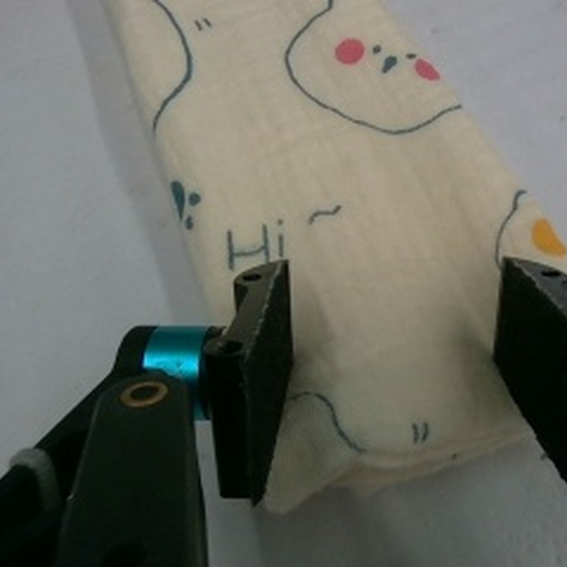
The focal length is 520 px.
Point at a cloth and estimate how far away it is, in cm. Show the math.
Location: (336, 171)
Opposite edges: (195, 259), (499, 162)
Size in the image = √((499 - 195)² + (259 - 162)²) = 319 px
Real size ≈ 7.2 cm
Distance from the camera = focal length × real size / size in the image = 520 × 7.2 / 319 = 11.7 cm
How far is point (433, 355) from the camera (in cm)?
9.7
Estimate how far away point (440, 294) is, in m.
0.10
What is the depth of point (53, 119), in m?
0.15
